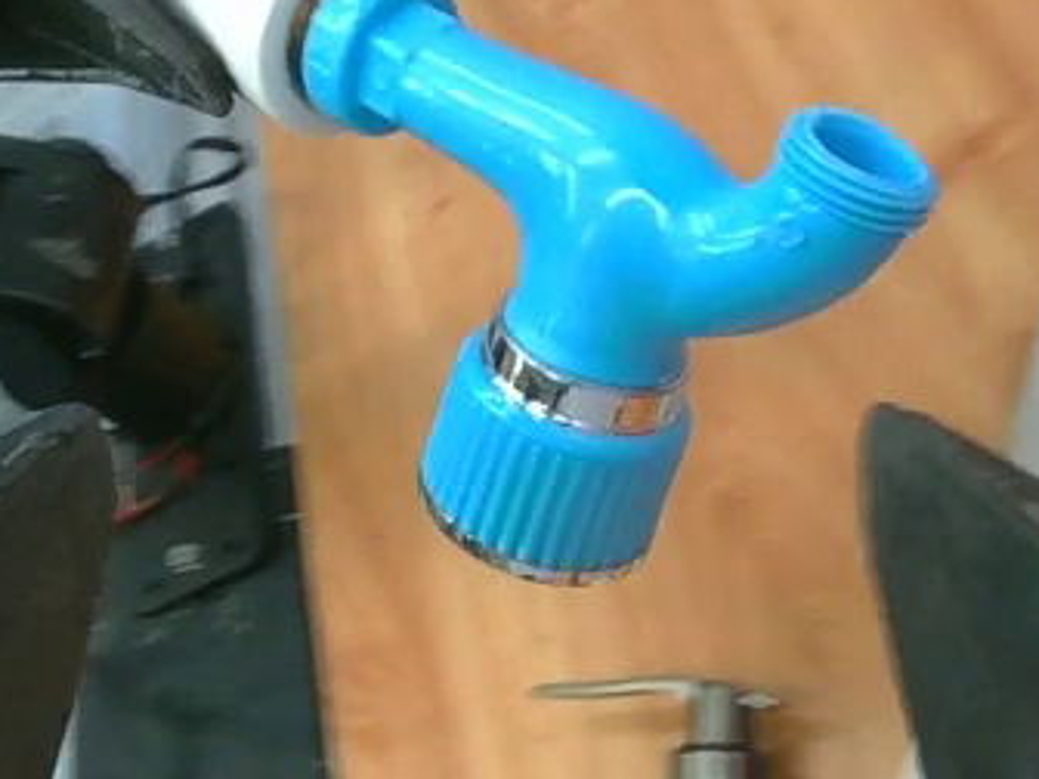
If the gripper fingers can only open to 18 millimeters, is the blue knob at (558, 449) too wide to fit between them?
yes
In the image, should the faucet at (675, 255) move up or down to reach the blue knob at (558, 449)?
down
